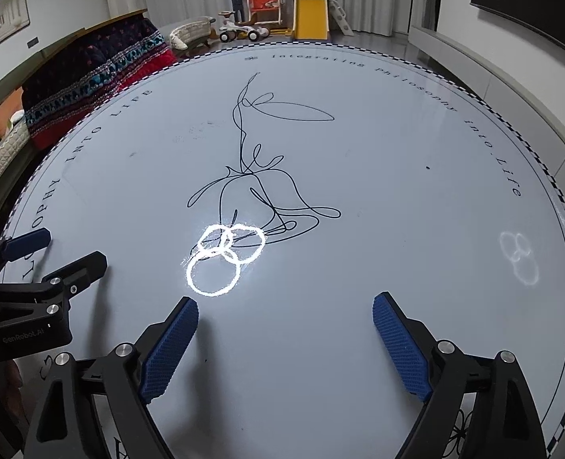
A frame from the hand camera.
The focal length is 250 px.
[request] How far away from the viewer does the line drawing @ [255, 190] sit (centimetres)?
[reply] 16.8 centimetres
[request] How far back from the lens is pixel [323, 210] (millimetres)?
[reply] 154 millimetres
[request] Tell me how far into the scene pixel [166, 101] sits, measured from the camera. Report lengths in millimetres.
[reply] 282 millimetres
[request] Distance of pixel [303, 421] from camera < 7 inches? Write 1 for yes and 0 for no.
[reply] 1
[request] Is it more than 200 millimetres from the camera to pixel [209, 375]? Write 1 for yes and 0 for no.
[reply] 0
